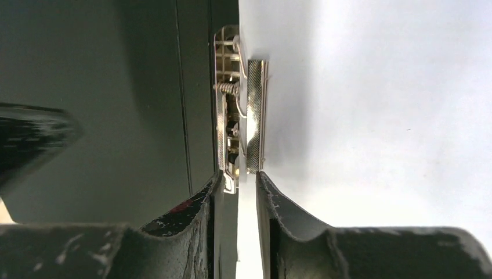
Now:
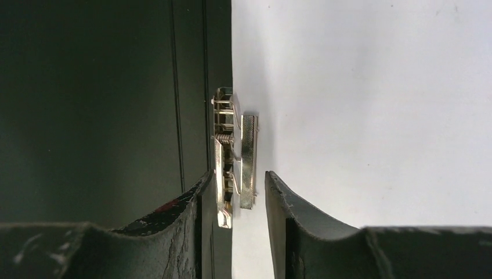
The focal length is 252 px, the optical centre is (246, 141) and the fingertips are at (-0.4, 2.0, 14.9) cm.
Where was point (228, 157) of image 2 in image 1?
[231, 112]
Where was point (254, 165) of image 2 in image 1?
[263, 122]
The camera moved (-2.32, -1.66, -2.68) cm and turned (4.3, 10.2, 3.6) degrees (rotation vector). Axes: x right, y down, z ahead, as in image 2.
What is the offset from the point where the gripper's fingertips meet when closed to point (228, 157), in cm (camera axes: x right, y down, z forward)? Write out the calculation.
In image 1: (231, 112)
Lens distortion: small
Corrected for the turn = (231, 112) rotated by (-4.3, -10.2, -3.6) degrees = (184, 133)
Shift in x = 184 - 228 = -44 px
Pixels from centre = 184 - 246 = -62 px
Depth = (focal length * move right - pixels from centre * move ahead) / shift = (252 * (-2.32) - (-62) * (-2.68)) / (-44) = (-584.64 - 166.16) / (-44) = -750.8 / (-44) = 17.1 cm
Right of the camera = (x - centre x) * depth / focal length = (228 - 246) * 17.1 / 252 = -1.2 cm
Down from the camera = (y - centre y) * depth / focal length = (157 - 141) * 17.1 / 252 = 1.1 cm
Offset = (right, down, depth) - fingertips = (-1.2, 1.1, 17.1) - (-0.4, 2.0, 14.9) = (-0.8, -0.9, 2.2) cm
Between the fingers? no
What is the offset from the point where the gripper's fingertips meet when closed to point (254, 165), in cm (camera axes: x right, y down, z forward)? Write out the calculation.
In image 1: (263, 122)
Lens distortion: small
Corrected for the turn = (263, 122) rotated by (-4.3, -10.2, -3.6) degrees = (217, 141)
Shift in x = 217 - 254 = -37 px
Pixels from centre = 217 - 246 = -29 px
Depth = (focal length * move right - pixels from centre * move ahead) / shift = (252 * (-2.32) - (-29) * (-2.68)) / (-37) = (-584.64 - 77.72) / (-37) = -662.36 / (-37) = 17.9 cm
Right of the camera = (x - centre x) * depth / focal length = (254 - 246) * 17.9 / 252 = 0.6 cm
Down from the camera = (y - centre y) * depth / focal length = (165 - 141) * 17.9 / 252 = 1.7 cm
Offset = (right, down, depth) - fingertips = (0.6, 1.7, 17.9) - (-0.4, 2.0, 14.9) = (1.0, -0.3, 3.0) cm
Between the fingers? no
